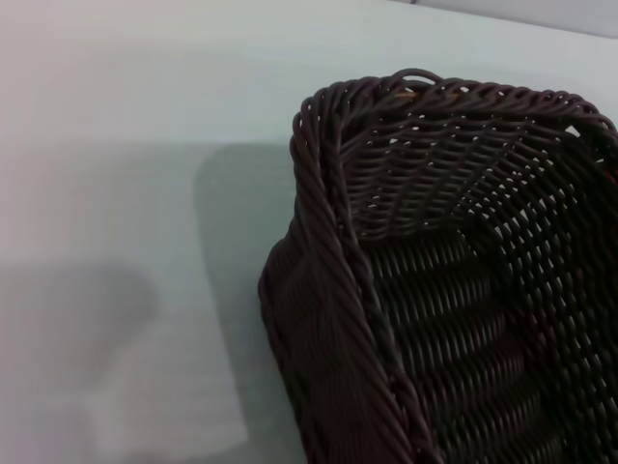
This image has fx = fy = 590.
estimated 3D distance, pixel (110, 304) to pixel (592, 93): 42 centimeters
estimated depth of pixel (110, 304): 26 centimeters
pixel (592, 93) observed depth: 49 centimeters
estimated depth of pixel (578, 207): 31 centimeters
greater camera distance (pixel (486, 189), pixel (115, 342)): pixel (486, 189)
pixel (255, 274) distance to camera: 29 centimeters
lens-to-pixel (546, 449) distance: 31 centimeters
